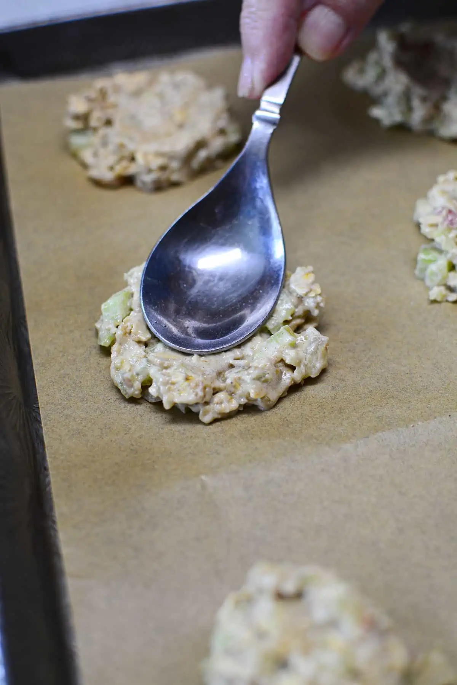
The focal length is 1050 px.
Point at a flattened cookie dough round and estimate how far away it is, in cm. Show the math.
Position in the image: (217, 370)
Edges: (112, 360), (326, 348)
Size in the image = sqrt((326 - 112)^2 + (360 - 348)^2) = 214 px
Actual size ≈ 5.9 cm
Distance from the camera = focal length * actual size / size in the image = 1050 * 5.9 / 214 = 28.9 cm
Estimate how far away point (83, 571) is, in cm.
25.7
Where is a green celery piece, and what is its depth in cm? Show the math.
Position in the image: (113, 316)
Edges: (101, 344), (125, 288)
Size in the image = sqrt((125 - 101)^2 + (344 - 288)^2) = 61 px
Actual size ≈ 1.7 cm
Distance from the camera = focal length * actual size / size in the image = 1050 * 1.7 / 61 = 29.3 cm
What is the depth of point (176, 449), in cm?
27.9
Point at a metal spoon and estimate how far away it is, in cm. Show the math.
Position in the image: (222, 250)
Edges: (183, 351), (298, 57)
Size in the image = sqrt((298 - 183)^2 + (351 - 57)^2) = 316 px
Actual size ≈ 9.1 cm
Distance from the camera = focal length * actual size / size in the image = 1050 * 9.1 / 316 = 30.2 cm
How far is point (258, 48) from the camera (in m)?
0.314
